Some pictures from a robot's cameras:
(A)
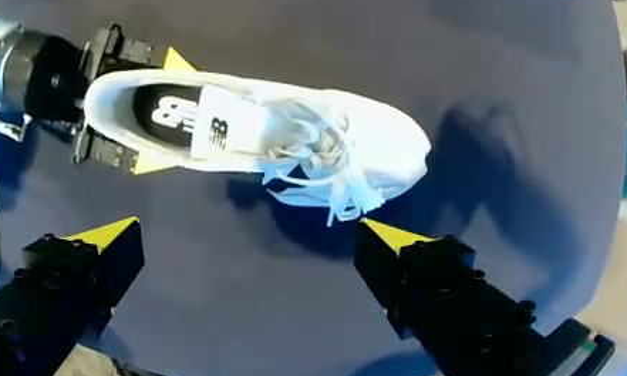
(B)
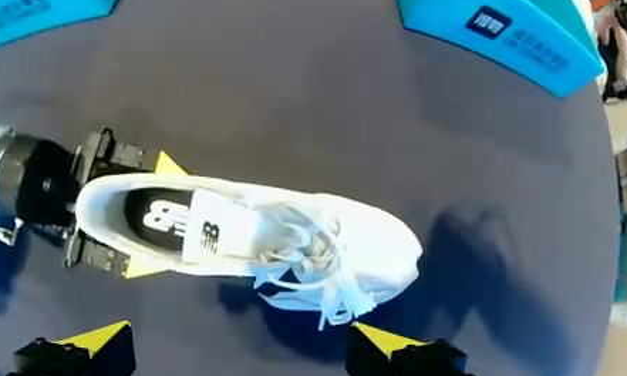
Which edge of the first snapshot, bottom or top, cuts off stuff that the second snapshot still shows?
Top.
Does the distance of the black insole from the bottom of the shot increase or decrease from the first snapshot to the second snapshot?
Decrease.
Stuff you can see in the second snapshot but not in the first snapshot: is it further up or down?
Up.
